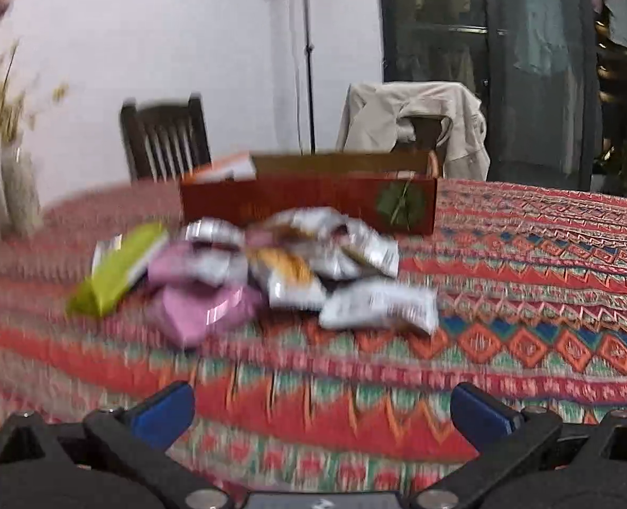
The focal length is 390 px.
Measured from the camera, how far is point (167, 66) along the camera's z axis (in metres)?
1.196

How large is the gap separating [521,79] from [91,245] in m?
2.549

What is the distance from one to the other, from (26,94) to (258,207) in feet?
2.373

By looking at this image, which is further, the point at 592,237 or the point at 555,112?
the point at 555,112

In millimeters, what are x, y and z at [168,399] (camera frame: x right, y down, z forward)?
(-44, 42, 106)

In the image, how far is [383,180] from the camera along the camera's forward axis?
43.1 centimetres

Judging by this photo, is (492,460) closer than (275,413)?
Yes

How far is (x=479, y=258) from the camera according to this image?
0.379 m

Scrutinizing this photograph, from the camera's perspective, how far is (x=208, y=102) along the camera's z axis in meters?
1.477

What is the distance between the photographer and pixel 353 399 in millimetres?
208

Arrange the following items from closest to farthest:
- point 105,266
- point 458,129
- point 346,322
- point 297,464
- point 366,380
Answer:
point 297,464 → point 366,380 → point 346,322 → point 105,266 → point 458,129

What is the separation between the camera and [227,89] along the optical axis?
1601mm

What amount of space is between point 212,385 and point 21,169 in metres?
0.668

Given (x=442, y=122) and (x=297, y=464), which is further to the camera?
(x=442, y=122)

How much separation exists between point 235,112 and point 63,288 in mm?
1484

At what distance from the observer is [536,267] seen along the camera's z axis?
0.352 meters

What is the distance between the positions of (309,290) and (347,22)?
1.986 m

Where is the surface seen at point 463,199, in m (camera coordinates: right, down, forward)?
(0.242, -0.092, 0.601)

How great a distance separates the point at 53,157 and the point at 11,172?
0.251 m

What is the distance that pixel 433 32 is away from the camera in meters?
1.940

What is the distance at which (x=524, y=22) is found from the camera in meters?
1.939

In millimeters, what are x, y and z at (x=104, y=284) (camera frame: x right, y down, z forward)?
(-182, 23, 309)

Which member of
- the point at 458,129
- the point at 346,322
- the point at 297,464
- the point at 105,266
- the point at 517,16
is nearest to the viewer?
the point at 297,464
